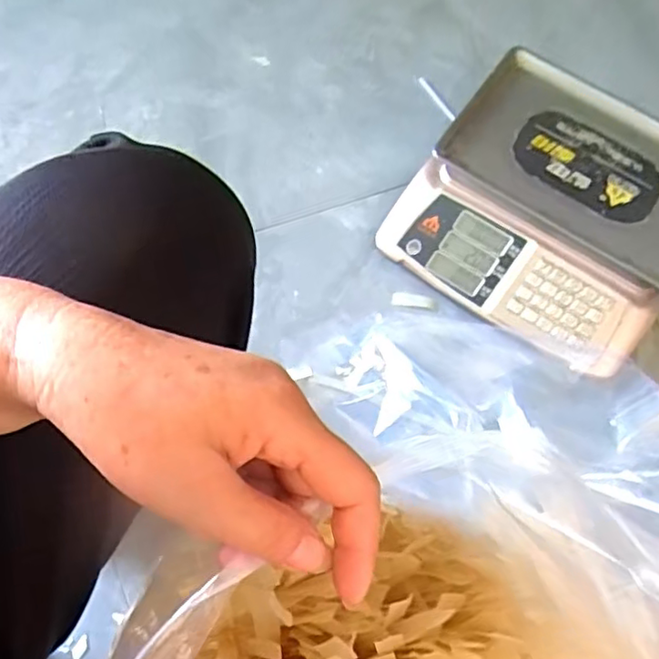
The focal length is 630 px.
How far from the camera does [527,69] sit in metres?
0.916

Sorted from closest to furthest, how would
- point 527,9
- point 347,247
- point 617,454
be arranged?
point 617,454 → point 347,247 → point 527,9

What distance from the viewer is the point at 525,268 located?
84.1cm

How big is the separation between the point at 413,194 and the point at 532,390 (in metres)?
0.297

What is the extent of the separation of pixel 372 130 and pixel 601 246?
36.2cm

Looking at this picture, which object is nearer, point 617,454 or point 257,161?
point 617,454

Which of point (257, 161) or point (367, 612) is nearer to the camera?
point (367, 612)

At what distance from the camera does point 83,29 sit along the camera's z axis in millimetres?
992

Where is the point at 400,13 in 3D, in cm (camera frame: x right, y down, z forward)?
(11.0, -51.3, 109.7)

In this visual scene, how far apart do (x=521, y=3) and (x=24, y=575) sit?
1193 millimetres

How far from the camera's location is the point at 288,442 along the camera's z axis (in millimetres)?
209

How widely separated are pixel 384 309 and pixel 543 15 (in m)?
0.665

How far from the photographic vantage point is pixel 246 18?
1.005 meters

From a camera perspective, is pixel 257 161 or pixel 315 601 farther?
pixel 257 161

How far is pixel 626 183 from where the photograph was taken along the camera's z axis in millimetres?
879

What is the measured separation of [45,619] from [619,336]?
73.6cm

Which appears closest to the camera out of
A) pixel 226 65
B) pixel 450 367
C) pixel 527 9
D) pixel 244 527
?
pixel 244 527

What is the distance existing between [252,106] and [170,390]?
85.1cm

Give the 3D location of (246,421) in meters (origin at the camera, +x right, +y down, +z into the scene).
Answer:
(-0.028, 0.031, 0.203)

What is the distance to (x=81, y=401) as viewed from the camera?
0.624 feet

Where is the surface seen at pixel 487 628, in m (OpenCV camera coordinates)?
(0.100, 0.192, 0.404)

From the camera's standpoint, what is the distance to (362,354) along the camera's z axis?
79.8 centimetres

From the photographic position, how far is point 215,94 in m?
0.958
